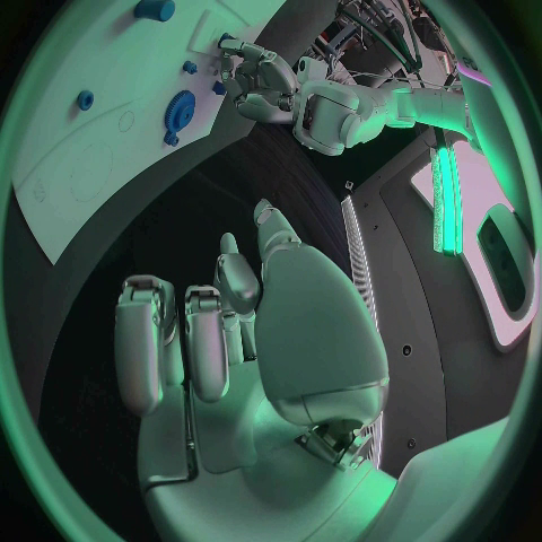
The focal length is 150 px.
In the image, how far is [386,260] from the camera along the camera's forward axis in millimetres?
1425

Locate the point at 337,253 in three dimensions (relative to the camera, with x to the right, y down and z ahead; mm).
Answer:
(775, -153, 1566)

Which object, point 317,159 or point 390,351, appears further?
point 317,159

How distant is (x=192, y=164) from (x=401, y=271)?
1.84 metres

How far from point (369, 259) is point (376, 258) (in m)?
0.09

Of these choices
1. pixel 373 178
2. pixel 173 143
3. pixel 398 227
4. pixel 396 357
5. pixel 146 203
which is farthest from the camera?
pixel 373 178

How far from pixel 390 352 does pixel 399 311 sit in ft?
1.09

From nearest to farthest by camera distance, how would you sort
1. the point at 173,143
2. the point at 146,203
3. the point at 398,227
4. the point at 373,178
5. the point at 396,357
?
the point at 173,143 < the point at 146,203 < the point at 396,357 < the point at 398,227 < the point at 373,178

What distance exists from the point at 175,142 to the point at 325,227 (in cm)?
160.8

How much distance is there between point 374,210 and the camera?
6.101ft

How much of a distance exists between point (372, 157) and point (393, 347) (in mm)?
2468

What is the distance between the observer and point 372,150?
6.386ft

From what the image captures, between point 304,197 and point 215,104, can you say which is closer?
point 215,104

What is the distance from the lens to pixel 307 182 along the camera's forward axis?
5.573 ft

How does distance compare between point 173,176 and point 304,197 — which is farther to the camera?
point 304,197

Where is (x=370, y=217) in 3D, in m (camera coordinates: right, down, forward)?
(1.527, -0.627, 1.871)

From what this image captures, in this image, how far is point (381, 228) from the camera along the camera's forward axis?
1644 millimetres

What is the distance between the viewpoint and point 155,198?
0.29m

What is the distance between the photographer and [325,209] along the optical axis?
1.79m

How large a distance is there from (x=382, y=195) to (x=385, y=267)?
1.05 meters

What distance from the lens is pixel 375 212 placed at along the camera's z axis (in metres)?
1.82

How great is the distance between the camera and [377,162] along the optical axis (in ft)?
6.60

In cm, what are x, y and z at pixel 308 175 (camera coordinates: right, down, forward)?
(56.9, -102.5, 185.1)
